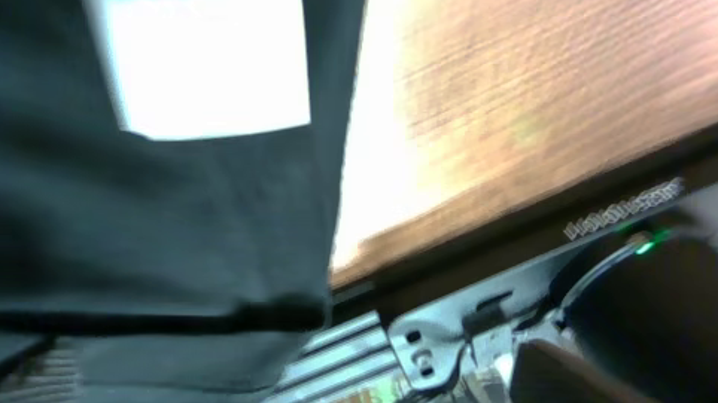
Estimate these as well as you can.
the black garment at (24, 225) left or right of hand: left
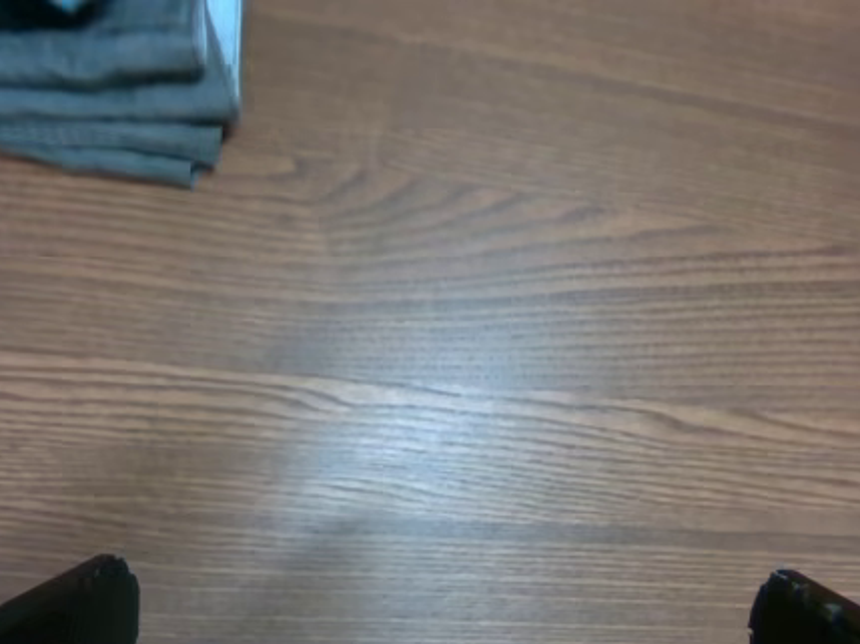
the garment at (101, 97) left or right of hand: left
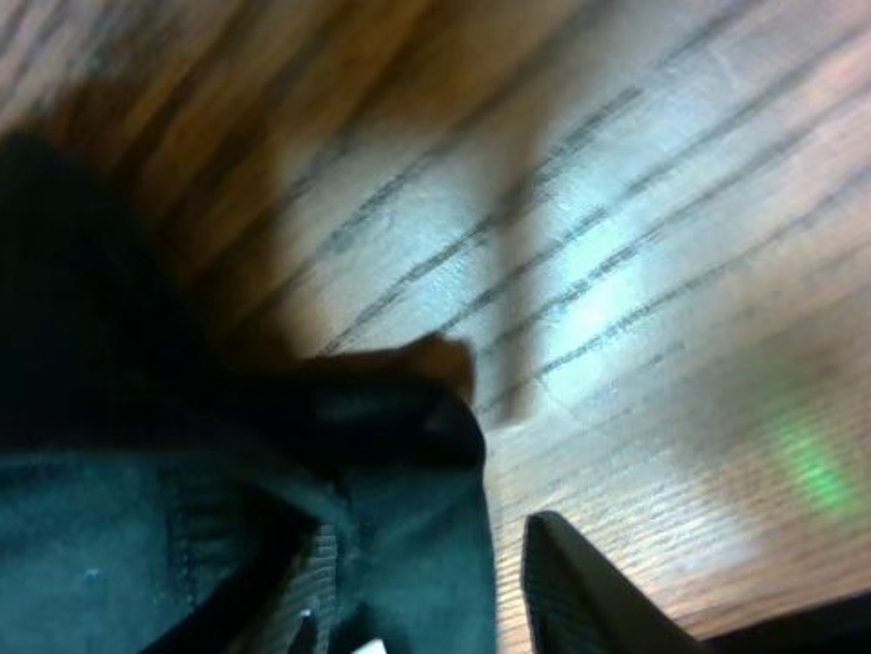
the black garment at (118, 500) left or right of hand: left
